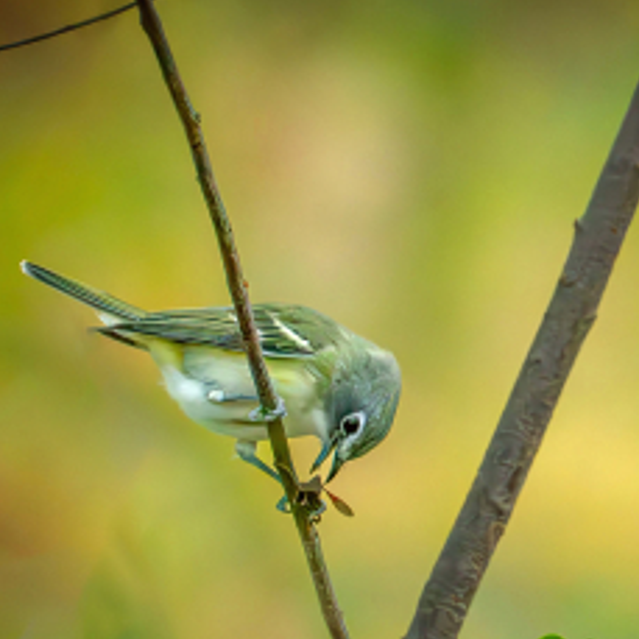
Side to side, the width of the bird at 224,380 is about 46 mm.
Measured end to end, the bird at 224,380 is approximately 118 mm.
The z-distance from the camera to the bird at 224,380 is 314 mm.
